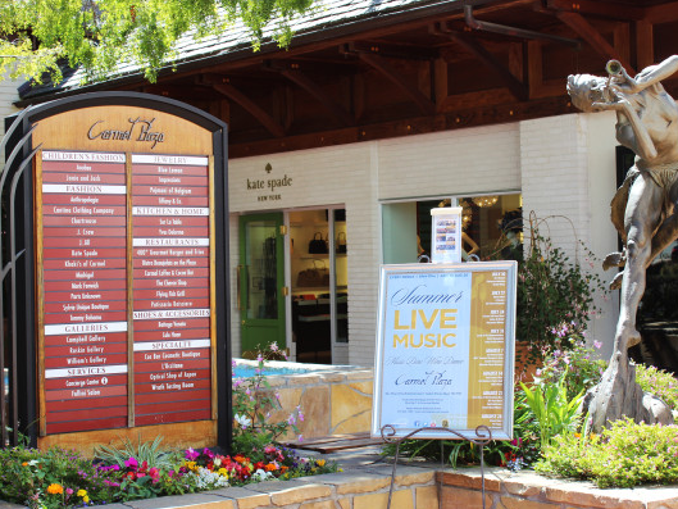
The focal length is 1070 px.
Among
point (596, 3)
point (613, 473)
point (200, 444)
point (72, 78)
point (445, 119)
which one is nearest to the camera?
point (613, 473)

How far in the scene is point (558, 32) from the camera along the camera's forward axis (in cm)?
1159

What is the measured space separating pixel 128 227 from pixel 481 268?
2.10 metres

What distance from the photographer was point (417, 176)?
12.9 meters

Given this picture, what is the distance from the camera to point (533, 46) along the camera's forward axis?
460 inches

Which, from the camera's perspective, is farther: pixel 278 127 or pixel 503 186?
pixel 278 127

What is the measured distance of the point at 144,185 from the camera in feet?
21.2

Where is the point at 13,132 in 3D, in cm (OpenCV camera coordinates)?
(-187, -70, 617)

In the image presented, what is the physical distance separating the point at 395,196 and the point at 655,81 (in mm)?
7072

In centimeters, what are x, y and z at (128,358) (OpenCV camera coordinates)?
(-125, 62, 635)

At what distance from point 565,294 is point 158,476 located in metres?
6.19

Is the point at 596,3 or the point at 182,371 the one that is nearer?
the point at 182,371

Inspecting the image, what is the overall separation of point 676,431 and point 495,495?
3.43 feet

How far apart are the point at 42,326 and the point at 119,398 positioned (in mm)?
625

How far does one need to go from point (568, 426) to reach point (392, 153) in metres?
7.28

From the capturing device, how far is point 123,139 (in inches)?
253

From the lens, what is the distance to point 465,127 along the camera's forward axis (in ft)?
40.3

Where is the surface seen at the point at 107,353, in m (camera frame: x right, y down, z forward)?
(-1.36, 0.58, 6.31)

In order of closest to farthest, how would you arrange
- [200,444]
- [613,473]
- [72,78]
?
[613,473], [200,444], [72,78]

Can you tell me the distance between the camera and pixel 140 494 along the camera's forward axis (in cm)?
557

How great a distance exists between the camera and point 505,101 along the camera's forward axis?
11.9 meters

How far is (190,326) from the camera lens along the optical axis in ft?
21.6
